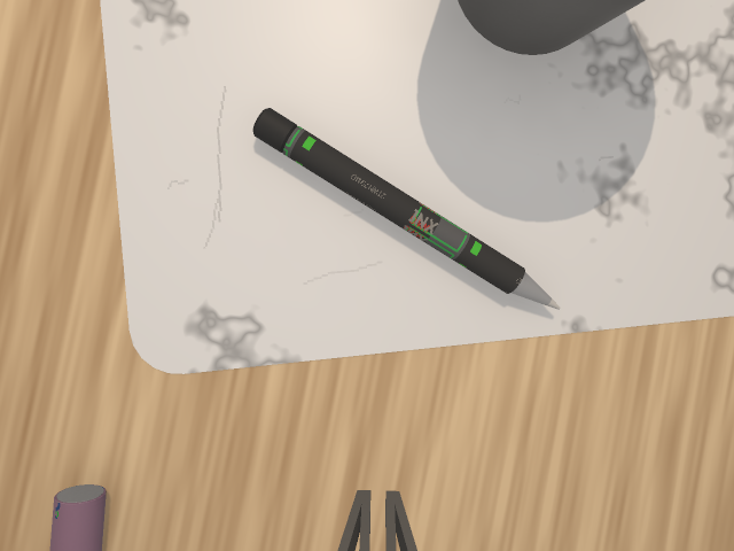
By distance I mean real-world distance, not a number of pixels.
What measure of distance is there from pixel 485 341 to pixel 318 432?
0.066 meters

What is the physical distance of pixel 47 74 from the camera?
0.162 metres

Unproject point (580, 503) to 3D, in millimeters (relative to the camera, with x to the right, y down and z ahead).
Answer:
(77, 82, 178)

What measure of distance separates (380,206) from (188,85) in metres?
0.077

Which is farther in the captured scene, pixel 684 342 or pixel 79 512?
pixel 684 342

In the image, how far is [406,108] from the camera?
17.3 cm

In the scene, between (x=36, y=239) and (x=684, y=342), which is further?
(x=684, y=342)

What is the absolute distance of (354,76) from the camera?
17.1 cm

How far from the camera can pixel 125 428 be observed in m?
0.163

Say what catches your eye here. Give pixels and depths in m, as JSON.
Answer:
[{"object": "pen", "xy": [397, 206], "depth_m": 0.161}]

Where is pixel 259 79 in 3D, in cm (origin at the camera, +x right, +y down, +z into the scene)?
(-3.7, -6.7, 16.8)

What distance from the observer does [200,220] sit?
16.6 centimetres

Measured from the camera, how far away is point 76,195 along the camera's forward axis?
163 millimetres

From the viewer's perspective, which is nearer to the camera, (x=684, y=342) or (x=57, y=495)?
(x=57, y=495)

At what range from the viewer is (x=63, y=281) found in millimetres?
162

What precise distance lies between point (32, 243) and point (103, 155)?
0.121 feet

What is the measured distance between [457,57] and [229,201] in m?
0.095

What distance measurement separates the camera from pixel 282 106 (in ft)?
0.554
